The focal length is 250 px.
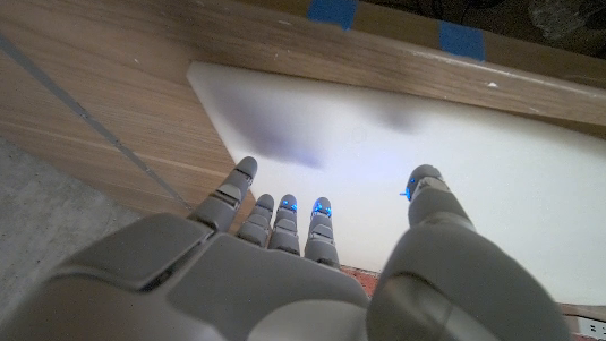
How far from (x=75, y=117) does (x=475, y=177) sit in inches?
14.98

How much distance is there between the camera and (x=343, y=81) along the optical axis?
0.15 m

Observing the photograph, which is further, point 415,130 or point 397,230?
point 397,230

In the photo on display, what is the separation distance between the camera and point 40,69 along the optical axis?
0.698 feet

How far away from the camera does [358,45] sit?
5.25 inches

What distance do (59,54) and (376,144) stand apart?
23.5cm

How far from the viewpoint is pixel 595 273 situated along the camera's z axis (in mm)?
312

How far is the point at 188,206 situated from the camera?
51.2 cm

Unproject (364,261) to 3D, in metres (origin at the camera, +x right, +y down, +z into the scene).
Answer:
(0.140, 0.191, 0.553)

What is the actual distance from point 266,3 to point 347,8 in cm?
3.9

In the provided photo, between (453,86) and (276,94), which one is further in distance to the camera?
(276,94)

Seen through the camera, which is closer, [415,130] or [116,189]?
[415,130]

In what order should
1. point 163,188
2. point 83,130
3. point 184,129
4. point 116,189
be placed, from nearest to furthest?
point 184,129 → point 83,130 → point 163,188 → point 116,189

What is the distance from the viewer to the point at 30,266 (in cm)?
44.5

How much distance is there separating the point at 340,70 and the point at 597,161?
0.567 feet

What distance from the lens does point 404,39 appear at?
0.13 meters

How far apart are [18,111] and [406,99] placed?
39.4 centimetres

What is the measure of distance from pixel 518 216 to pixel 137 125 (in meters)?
0.38

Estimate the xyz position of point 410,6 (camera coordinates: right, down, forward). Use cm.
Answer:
(37.9, -52.6, 91.5)

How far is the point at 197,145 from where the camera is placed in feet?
0.88

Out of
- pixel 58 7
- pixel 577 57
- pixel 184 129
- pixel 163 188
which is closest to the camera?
pixel 577 57

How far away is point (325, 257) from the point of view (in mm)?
119

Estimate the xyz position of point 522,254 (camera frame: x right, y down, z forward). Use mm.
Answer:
(281, 99, 305)
